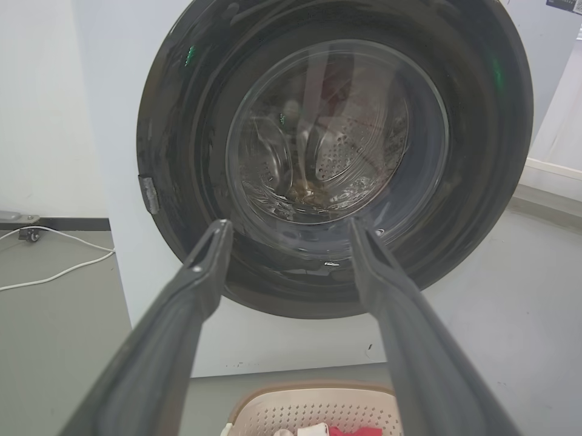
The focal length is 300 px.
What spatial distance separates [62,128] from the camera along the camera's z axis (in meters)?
0.894

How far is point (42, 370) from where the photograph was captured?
620 mm

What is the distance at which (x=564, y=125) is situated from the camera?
1.457 meters

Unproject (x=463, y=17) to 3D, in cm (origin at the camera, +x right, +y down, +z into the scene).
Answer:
(18.1, -21.1, 29.3)

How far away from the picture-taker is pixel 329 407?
1.644 feet

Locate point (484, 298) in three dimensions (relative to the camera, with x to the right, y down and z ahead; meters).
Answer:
(0.619, 0.259, 0.934)

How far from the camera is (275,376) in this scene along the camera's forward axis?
64.0 cm

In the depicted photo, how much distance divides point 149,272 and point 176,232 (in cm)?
12.3

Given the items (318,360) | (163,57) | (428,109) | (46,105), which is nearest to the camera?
(163,57)

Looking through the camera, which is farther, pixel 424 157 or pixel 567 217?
pixel 567 217

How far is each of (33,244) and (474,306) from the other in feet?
4.748

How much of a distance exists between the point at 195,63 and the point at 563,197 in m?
2.056

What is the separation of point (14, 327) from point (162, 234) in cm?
64.5

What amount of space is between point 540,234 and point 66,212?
6.484ft

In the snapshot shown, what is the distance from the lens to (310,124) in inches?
16.05

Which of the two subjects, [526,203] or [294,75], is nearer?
[294,75]

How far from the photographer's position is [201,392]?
0.611 meters

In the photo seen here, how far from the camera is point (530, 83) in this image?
1.064 feet

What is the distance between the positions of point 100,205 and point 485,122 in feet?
3.734

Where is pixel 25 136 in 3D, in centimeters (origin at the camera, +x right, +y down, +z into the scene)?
(-81.4, -25.0, 89.1)

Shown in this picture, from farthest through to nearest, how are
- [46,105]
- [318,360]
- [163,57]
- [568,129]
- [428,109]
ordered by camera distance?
[568,129]
[46,105]
[318,360]
[428,109]
[163,57]

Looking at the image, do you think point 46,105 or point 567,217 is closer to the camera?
point 46,105

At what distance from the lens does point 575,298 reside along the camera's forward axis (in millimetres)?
956
